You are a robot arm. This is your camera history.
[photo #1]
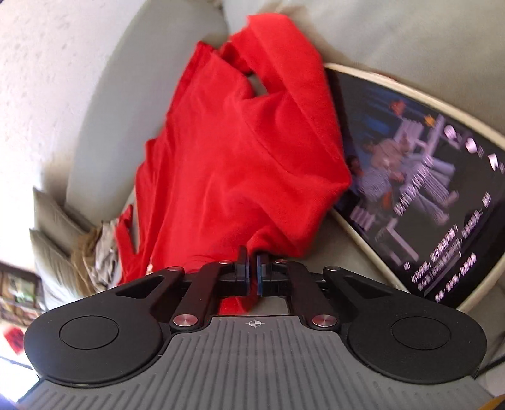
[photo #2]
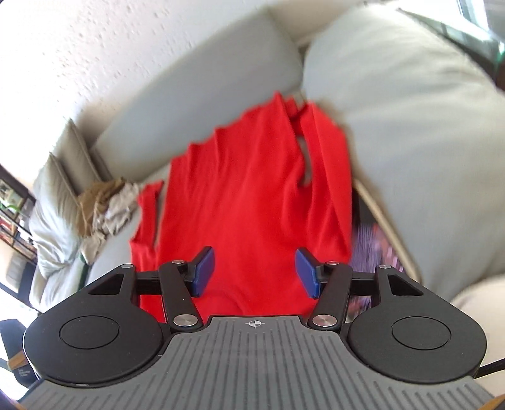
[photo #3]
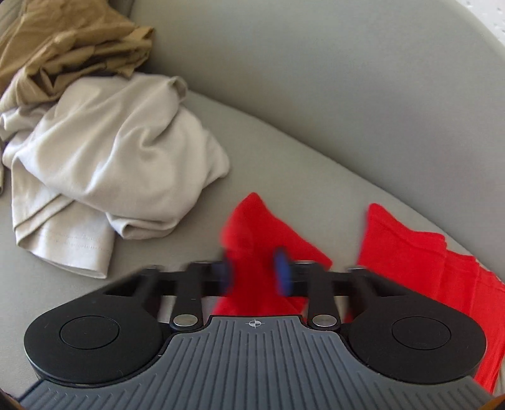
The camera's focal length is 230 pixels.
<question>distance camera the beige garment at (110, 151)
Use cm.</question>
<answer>13.2 cm</answer>
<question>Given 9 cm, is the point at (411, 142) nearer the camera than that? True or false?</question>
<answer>False</answer>
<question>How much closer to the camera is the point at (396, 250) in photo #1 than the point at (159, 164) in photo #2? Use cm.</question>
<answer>69.0 cm</answer>
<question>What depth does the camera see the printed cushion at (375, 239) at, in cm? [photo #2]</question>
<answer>21.6 cm</answer>
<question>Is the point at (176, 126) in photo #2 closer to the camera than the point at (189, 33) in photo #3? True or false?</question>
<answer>False</answer>
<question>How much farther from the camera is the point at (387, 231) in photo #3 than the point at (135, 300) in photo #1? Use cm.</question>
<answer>13.3 cm</answer>
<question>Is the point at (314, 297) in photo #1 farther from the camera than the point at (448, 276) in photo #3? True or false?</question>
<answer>False</answer>
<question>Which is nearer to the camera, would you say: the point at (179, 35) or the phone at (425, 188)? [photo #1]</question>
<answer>The phone at (425, 188)</answer>
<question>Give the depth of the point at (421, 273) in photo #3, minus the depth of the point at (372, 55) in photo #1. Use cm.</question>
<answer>7.0 cm</answer>
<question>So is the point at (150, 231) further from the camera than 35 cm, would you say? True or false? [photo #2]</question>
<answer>True</answer>
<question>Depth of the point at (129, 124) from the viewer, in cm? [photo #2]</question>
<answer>74.1 cm</answer>
